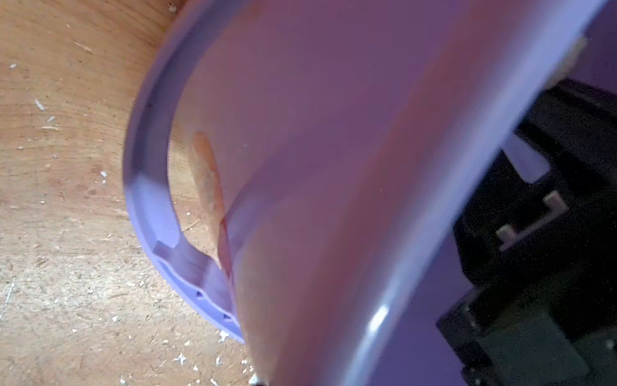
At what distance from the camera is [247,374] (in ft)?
1.027

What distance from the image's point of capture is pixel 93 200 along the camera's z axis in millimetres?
213

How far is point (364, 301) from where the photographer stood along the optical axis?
0.197 feet

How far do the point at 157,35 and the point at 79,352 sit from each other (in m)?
0.168

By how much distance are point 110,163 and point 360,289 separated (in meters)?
0.188

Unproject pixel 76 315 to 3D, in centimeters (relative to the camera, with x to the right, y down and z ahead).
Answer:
(-12.6, 6.2, 22.8)

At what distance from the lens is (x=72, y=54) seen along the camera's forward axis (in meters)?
0.186

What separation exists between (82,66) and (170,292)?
0.426ft

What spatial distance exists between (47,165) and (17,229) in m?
0.032

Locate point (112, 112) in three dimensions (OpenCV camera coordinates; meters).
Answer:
(-0.097, -0.037, 0.204)

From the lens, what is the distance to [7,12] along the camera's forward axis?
0.552ft

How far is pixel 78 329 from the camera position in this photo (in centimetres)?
23.2

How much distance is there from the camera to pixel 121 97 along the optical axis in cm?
20.4

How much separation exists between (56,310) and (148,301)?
47 millimetres

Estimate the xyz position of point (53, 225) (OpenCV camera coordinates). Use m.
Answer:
(-0.126, 0.015, 0.206)

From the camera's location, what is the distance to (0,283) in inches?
7.96

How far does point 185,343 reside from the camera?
0.901 ft
